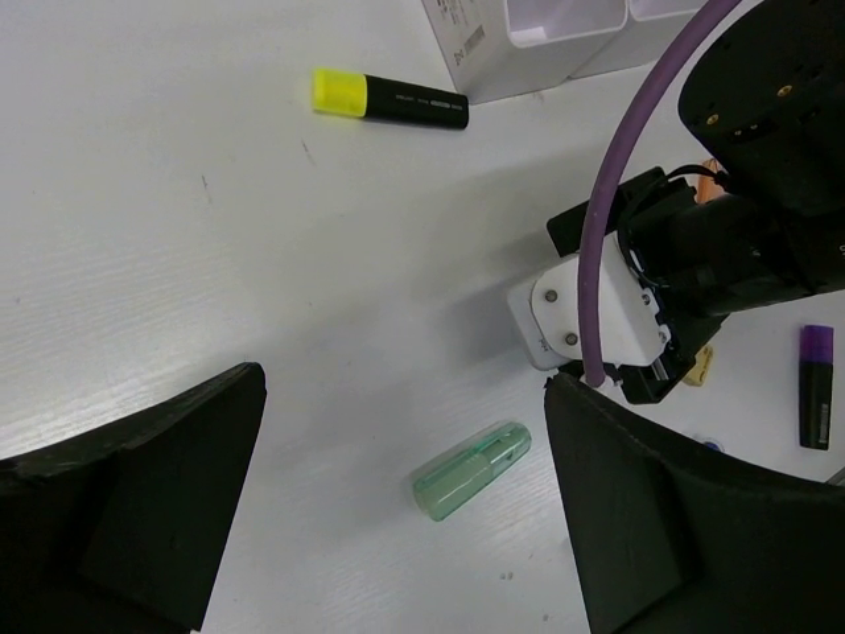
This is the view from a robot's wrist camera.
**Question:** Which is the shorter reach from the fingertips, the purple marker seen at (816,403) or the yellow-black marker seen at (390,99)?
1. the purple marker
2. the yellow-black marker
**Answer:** 2.

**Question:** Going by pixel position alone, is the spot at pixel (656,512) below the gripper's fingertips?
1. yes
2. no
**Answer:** 1.

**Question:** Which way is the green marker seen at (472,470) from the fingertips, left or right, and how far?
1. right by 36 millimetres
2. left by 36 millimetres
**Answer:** 1.

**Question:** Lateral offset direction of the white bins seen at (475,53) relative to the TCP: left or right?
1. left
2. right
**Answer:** 2.

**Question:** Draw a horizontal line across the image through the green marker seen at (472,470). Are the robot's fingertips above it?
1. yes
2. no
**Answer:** 1.

